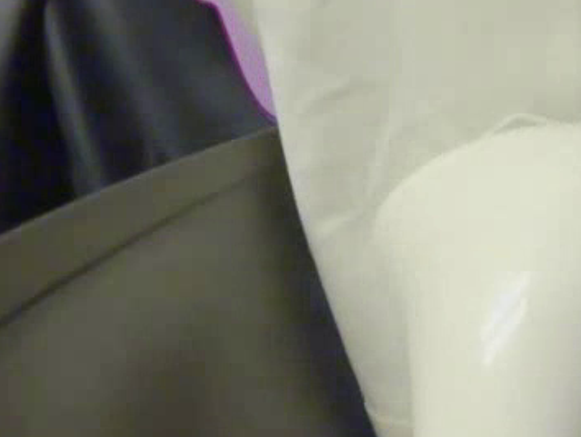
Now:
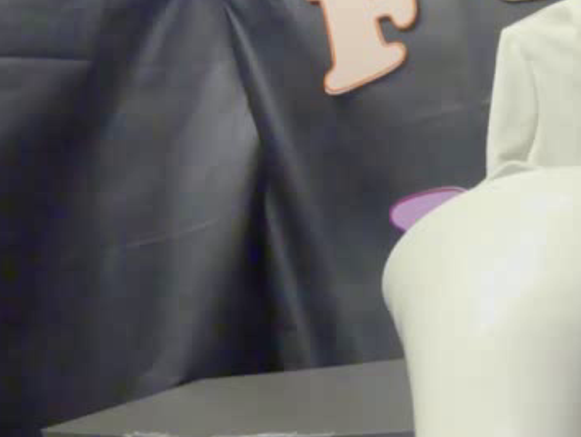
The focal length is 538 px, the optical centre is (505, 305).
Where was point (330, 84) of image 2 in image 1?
out of view
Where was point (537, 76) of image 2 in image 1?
out of view
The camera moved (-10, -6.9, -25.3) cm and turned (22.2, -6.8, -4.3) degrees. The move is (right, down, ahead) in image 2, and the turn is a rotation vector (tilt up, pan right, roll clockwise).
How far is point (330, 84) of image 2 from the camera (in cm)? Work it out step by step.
Match in image 1: out of view, so can't triangulate
Depth by eye ≈ 83.9 cm
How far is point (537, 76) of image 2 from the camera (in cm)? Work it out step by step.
Match in image 1: out of view, so can't triangulate
Depth by eye ≈ 43.9 cm
